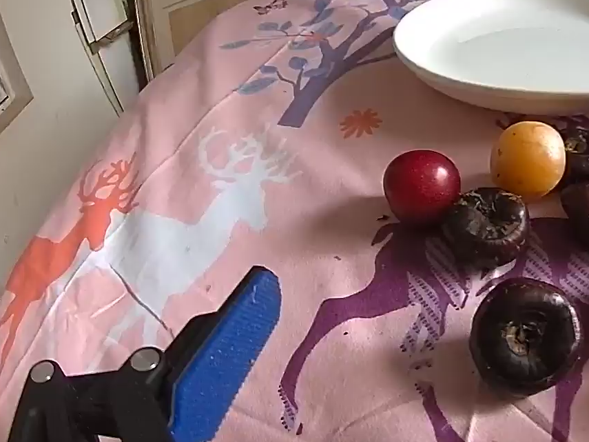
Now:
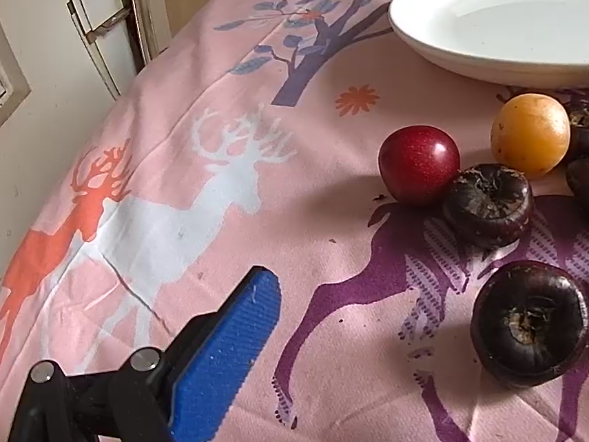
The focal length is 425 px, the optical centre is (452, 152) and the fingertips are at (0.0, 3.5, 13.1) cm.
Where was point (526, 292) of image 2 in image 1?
[521, 307]
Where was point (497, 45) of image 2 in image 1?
[497, 72]
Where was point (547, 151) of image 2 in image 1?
[543, 176]
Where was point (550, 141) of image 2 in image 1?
[546, 166]
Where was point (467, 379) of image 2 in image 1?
[465, 389]
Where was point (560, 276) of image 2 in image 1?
[554, 293]
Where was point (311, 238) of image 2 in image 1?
[315, 254]
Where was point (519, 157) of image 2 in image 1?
[516, 181]
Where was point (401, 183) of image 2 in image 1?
[404, 204]
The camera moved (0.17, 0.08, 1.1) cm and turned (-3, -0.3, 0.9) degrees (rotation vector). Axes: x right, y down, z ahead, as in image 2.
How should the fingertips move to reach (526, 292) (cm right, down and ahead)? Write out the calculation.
In image 1: (521, 307)
Lens distortion: too large to triangulate
Depth ≈ 13.3 cm
Right of the camera ≈ 2.4 cm
Down from the camera ≈ 4.6 cm
Offset = (right, down, depth) - fingertips = (2.4, 4.6, 13.3) - (0.0, 3.5, 13.1) = (2.4, 1.1, 0.2) cm
Is that point where the fingertips would close? maybe
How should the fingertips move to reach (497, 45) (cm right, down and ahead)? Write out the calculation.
In image 1: (497, 72)
Lens distortion: small
With the camera's turn undone = (497, 72) rotated by (3, 0.3, -0.9) degrees = (498, 48)
Shift in y = 48 - 45 = 3 px, too small to triangulate
Depth ≈ 31.8 cm
Right of the camera ≈ 3.4 cm
Down from the camera ≈ -8.3 cm
Offset = (right, down, depth) - fingertips = (3.4, -8.3, 31.8) - (0.0, 3.5, 13.1) = (3.4, -11.8, 18.7) cm
Is that point where the fingertips would close? no
